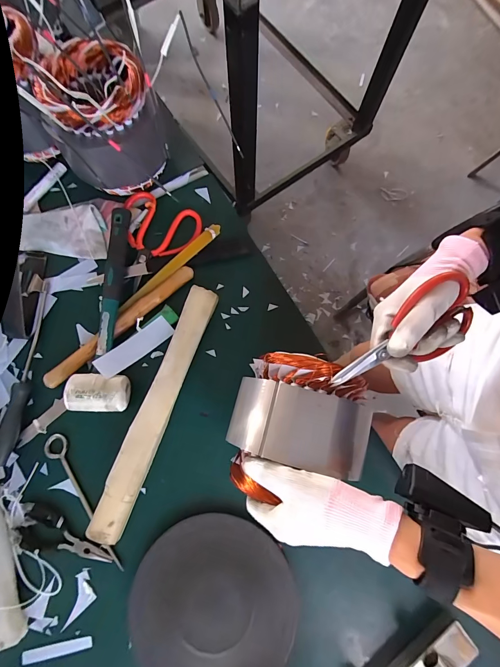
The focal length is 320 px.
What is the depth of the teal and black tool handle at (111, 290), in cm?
45.0
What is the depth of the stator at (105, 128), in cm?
44.4
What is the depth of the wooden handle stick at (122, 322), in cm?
44.7
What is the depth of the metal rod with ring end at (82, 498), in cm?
41.0
